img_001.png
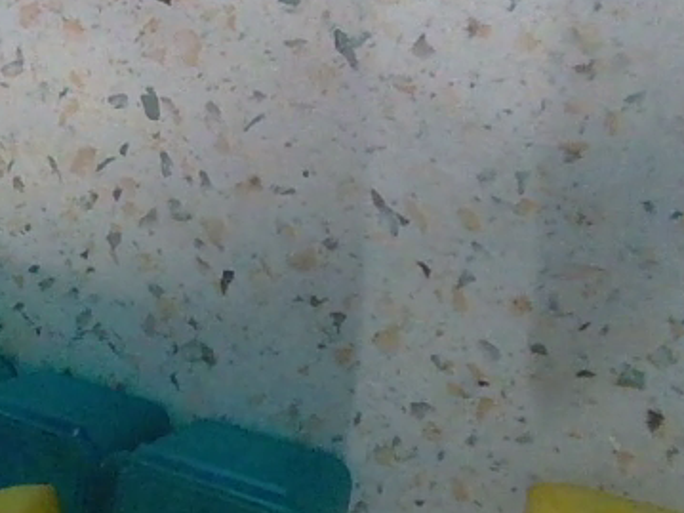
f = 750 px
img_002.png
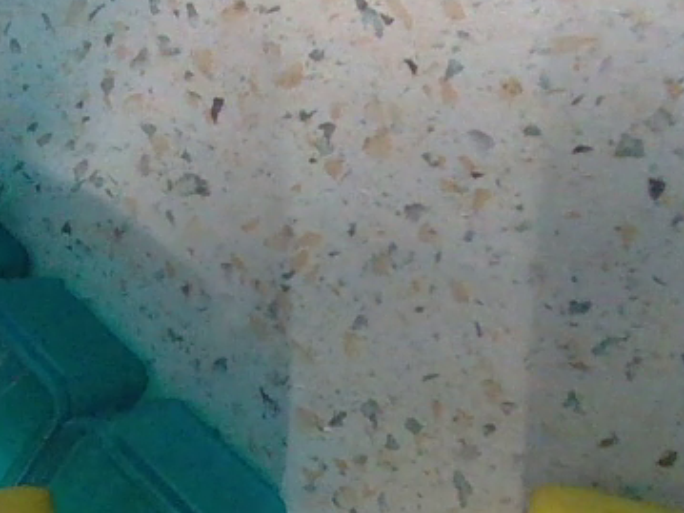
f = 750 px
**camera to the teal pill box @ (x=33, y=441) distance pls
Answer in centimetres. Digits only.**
9.4

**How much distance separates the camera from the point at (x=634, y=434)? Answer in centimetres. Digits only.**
9.2

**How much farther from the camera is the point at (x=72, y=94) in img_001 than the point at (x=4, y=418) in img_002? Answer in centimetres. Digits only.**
2.1

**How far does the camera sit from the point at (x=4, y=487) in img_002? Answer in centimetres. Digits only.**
9.5

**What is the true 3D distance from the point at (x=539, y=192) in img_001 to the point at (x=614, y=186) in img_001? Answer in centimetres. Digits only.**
0.9

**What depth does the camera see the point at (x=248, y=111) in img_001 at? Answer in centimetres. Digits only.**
10.8

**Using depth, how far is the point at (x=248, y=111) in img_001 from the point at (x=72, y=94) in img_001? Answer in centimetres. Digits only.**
3.1

